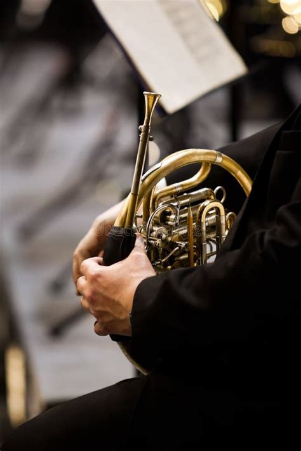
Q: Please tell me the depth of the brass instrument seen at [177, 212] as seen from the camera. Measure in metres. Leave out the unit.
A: 1.82
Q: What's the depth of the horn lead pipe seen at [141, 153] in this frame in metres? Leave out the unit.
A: 1.71
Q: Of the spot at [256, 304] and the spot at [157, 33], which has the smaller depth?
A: spot at [256, 304]
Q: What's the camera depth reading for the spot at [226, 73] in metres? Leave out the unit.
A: 2.36
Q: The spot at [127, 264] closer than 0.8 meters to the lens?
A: No
